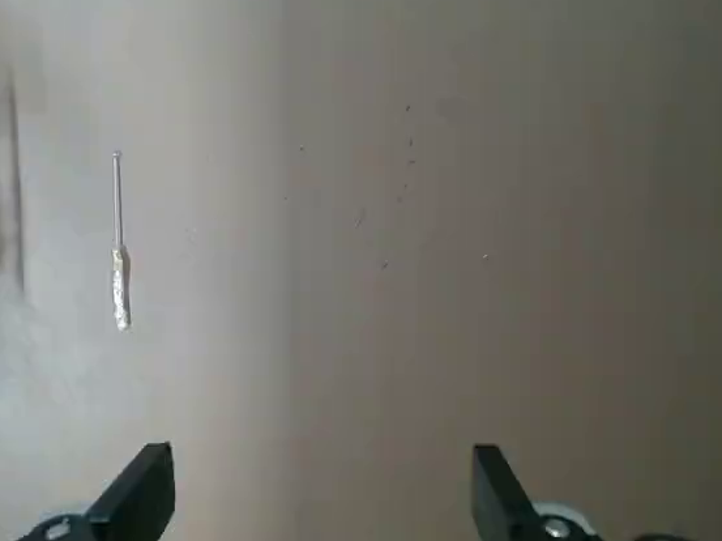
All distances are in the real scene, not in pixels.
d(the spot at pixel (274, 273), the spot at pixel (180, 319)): 0.119 m
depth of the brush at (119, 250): 0.556 m
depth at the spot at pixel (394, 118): 0.547 m
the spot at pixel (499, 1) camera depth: 0.536 m
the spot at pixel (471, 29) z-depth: 0.538 m
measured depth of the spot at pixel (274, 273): 0.564 m
